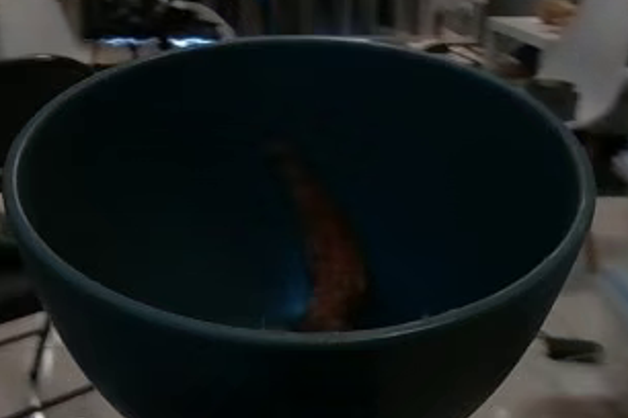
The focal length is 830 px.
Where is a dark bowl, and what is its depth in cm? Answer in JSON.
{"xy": [200, 273], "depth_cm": 18.1}
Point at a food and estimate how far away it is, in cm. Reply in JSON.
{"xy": [337, 267], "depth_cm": 17.5}
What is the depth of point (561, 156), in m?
0.125
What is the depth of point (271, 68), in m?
0.165
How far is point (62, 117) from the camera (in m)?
0.142
